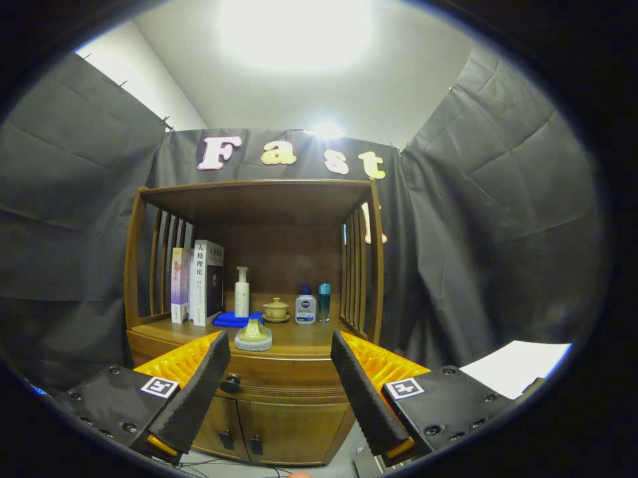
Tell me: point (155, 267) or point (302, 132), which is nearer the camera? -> point (155, 267)
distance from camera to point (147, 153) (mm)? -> 980
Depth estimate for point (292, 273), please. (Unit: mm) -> 710
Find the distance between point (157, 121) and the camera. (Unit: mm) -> 1066
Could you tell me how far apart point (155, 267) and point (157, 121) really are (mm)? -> 1517
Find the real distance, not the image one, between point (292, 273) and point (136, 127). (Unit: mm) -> 1440
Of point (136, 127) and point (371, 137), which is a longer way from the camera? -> point (371, 137)
